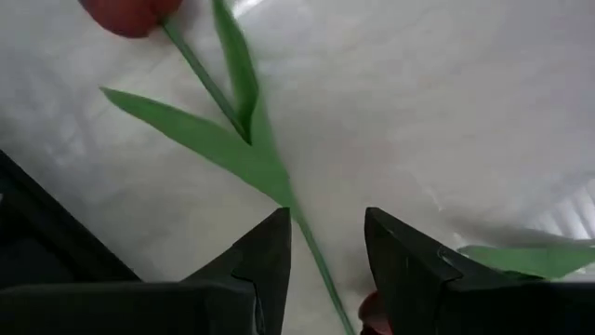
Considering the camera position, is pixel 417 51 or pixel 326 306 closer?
pixel 417 51

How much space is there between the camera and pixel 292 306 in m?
0.201

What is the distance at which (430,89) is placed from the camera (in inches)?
6.54

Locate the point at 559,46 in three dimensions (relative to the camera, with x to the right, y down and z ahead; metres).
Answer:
(0.144, -0.069, 0.165)

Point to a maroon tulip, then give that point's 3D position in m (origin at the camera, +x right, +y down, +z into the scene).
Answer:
(131, 14), at (-0.066, -0.061, 0.117)

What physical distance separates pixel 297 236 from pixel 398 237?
11.2cm

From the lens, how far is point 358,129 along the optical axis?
169mm

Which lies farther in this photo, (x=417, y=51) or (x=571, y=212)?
(x=571, y=212)

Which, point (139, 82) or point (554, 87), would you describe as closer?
point (139, 82)

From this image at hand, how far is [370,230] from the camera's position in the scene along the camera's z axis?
3.94 inches

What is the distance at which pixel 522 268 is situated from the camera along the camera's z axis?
19.8 cm

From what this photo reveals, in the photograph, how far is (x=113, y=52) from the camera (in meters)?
0.145

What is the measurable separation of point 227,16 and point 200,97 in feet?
0.137

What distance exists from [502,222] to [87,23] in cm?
26.2

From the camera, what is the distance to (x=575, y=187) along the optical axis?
0.637ft

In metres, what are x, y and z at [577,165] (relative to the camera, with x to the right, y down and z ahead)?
(0.177, -0.003, 0.189)

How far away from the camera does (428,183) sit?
18.3 cm

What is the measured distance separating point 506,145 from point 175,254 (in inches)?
8.30
